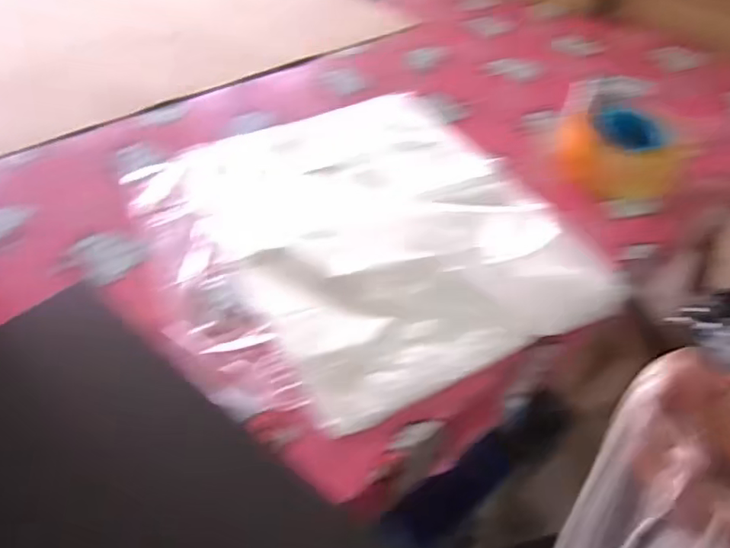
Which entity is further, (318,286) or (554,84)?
(554,84)

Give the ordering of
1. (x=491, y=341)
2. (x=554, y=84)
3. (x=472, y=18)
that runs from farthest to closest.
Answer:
(x=472, y=18)
(x=554, y=84)
(x=491, y=341)

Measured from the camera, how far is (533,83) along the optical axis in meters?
0.817

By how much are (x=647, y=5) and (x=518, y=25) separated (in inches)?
8.73

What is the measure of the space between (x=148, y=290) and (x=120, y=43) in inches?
23.45

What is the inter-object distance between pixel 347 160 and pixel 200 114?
0.753 ft

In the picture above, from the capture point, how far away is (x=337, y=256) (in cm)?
56.7

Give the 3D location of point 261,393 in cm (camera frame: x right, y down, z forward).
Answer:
(-8.3, 9.6, 46.6)

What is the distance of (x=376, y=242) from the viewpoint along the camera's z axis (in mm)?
575

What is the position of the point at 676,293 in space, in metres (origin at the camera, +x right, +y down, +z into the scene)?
(0.801, 0.049, 1.483)

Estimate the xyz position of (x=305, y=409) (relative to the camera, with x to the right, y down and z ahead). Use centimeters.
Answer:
(-4.7, 10.9, 46.4)

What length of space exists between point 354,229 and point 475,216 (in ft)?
0.405

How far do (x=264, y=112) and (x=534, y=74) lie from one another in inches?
15.57

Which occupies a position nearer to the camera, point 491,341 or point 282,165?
point 491,341

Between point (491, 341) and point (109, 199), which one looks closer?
point (491, 341)

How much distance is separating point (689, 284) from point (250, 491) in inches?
51.33

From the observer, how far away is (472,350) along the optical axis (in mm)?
491

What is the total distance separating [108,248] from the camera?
575mm

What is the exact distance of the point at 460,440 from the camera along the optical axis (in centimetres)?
49.5

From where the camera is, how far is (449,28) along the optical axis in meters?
1.058

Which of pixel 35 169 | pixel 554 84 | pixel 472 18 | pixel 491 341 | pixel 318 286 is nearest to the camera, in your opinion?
pixel 491 341

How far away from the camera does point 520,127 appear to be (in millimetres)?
744

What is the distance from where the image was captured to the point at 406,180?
683 millimetres
